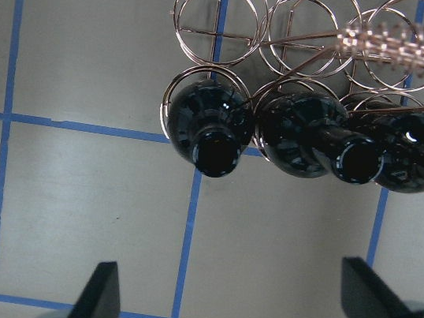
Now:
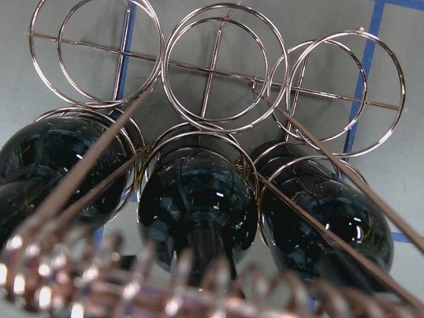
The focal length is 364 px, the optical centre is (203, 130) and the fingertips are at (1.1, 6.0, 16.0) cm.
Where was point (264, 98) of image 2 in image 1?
[336, 57]
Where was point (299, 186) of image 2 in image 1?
[375, 115]
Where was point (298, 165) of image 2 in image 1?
[373, 97]
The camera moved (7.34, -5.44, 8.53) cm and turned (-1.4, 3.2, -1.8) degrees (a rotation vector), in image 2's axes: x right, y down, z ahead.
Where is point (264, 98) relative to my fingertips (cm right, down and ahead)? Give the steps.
In image 1: (336, 57)
Lens distortion: small
Without the rotation = (336, 57) rotated by (1.4, -3.2, 1.8) degrees = (316, 53)
Shift in x = 316 − 264 = 52 px
Pixels from centre = 316 − 203 = 113 px
Depth = (focal length × move right − pixels from centre × move ahead) ÷ shift = (364 × 7.34 − 113 × 8.53) ÷ 52 = (2671.76 − 963.89) ÷ 52 = 1707.87 ÷ 52 = 32.8 cm
Right of the camera = (x − centre x) × depth ÷ focal length = (264 − 203) × 32.8 ÷ 364 = 5.5 cm
Down from the camera = (y − centre y) × depth ÷ focal length = (98 − 130) × 32.8 ÷ 364 = -2.9 cm
Offset = (right, down, depth) − fingertips = (5.5, -2.9, 32.8) − (1.1, 6.0, 16.0) = (4.4, -8.9, 16.8) cm
Would closing now pinch that exact spot? no
